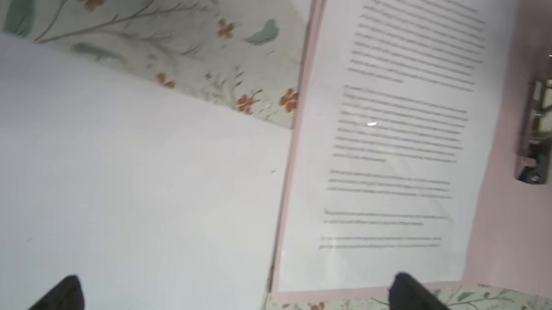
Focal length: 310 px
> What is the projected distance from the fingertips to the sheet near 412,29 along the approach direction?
About 19.9 cm
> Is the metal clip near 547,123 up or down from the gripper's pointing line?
Down
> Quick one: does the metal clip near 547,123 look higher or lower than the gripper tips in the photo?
Higher
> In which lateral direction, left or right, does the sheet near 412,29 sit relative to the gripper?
Right
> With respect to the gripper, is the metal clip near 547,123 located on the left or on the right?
Right
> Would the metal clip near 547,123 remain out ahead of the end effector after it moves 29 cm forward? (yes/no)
No
